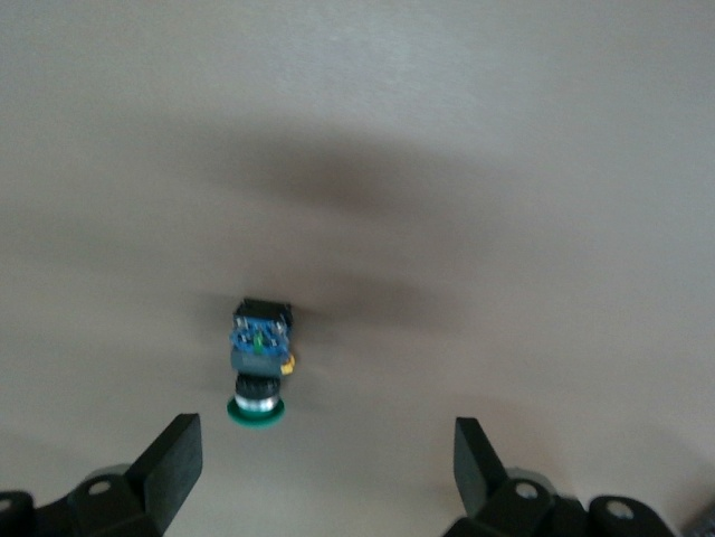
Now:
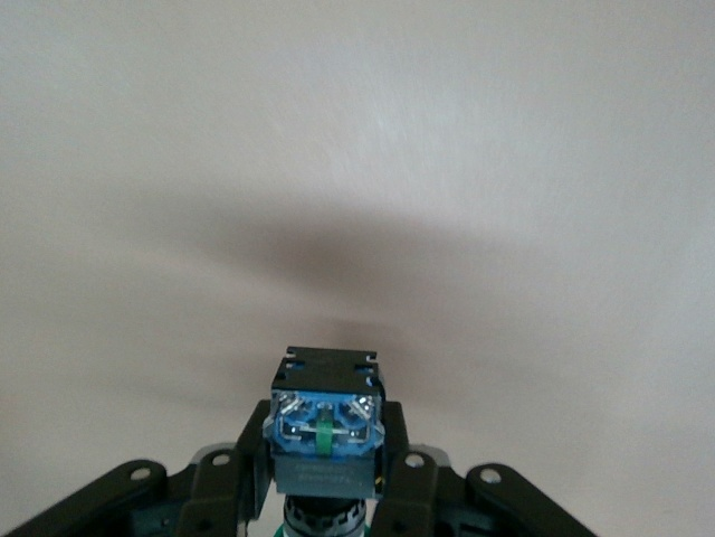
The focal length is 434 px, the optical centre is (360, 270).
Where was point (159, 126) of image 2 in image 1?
[38, 45]
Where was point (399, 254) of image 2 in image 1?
[277, 157]
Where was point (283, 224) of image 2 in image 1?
[170, 135]
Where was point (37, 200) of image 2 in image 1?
out of view
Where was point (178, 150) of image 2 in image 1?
[62, 68]
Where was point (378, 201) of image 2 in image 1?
[252, 109]
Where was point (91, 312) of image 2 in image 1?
[13, 226]
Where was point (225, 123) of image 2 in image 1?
[101, 40]
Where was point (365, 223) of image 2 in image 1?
[243, 130]
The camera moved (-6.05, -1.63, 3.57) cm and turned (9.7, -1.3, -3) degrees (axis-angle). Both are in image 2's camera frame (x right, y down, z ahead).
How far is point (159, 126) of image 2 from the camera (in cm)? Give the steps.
Same point in image 1: (38, 45)
Lens distortion: small
Corrected for the turn = (38, 45) rotated by (-9.7, 1.3, 3) degrees = (84, 120)
Shift in x = 84 - 159 = -75 px
Pixels from centre = 84 - 360 = -276 px
Depth = (focal length * move right - pixels from centre * move ahead) / shift = (434 * (-6.05) - (-276) * 3.57) / (-75) = (-2625.7 - (-985.32)) / (-75) = -1640.38 / (-75) = 21.9 cm
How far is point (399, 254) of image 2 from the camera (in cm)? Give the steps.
Same point in image 1: (277, 157)
Lens distortion: small
Corrected for the turn = (277, 157) rotated by (-9.7, 1.3, 3) degrees = (293, 229)
Shift in x = 293 - 399 = -106 px
Pixels from centre = 293 - 360 = -67 px
Depth = (focal length * move right - pixels from centre * move ahead) / shift = (434 * (-6.05) - (-67) * 3.57) / (-106) = (-2625.7 - (-239.19)) / (-106) = -2386.51 / (-106) = 22.5 cm
